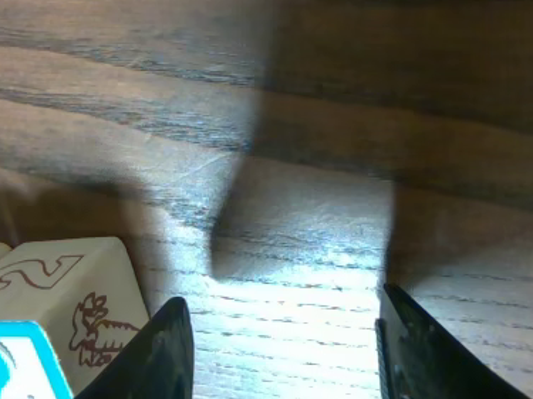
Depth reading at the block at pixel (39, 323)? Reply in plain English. I'd estimate 8.1 centimeters.
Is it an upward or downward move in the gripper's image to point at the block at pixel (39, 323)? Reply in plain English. I'd say up.
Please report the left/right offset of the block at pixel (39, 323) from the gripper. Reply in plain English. 4.1 centimeters to the left, approximately.
